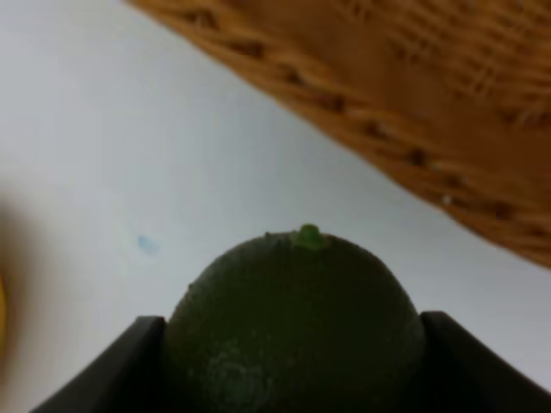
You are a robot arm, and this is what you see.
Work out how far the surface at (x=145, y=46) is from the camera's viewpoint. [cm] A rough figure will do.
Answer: Maybe 21 centimeters.
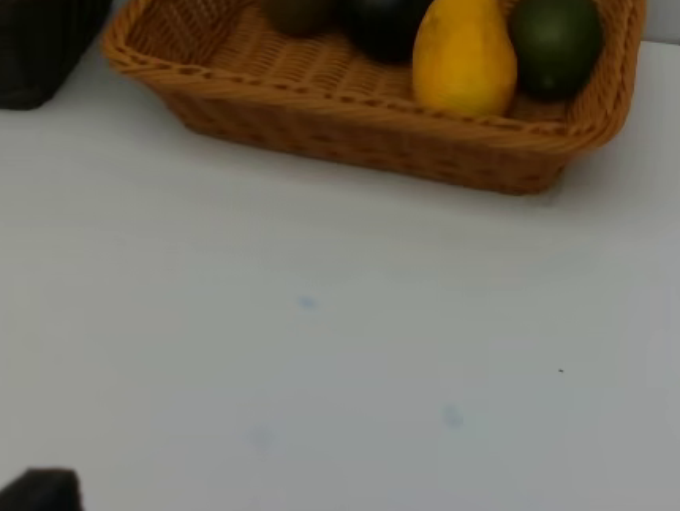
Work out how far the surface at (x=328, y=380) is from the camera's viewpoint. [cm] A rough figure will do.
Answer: Maybe 48 centimeters.
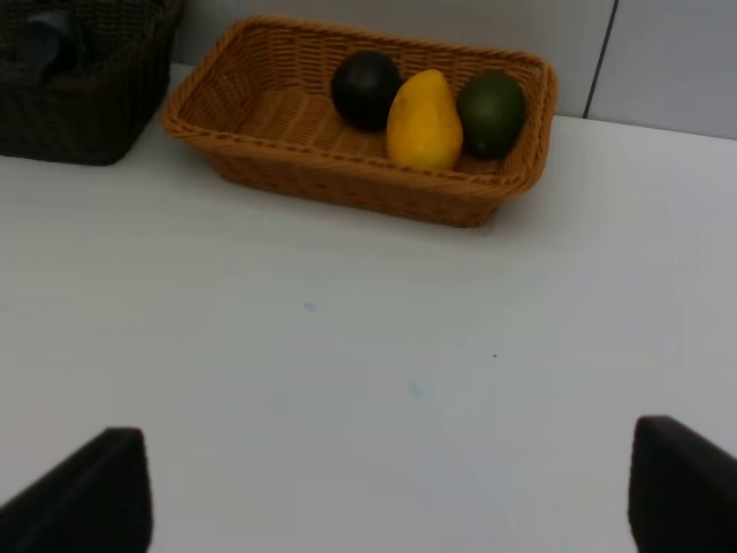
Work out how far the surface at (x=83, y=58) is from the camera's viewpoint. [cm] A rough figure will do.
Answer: Maybe 59 centimeters.
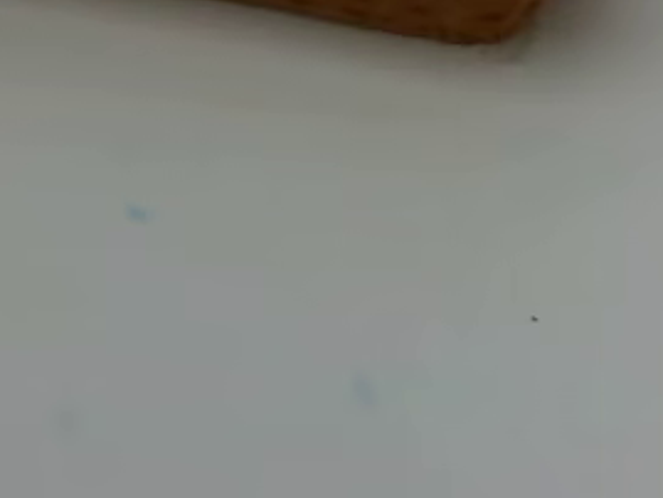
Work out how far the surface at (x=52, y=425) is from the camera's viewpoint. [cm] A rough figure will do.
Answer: Maybe 46 centimeters.
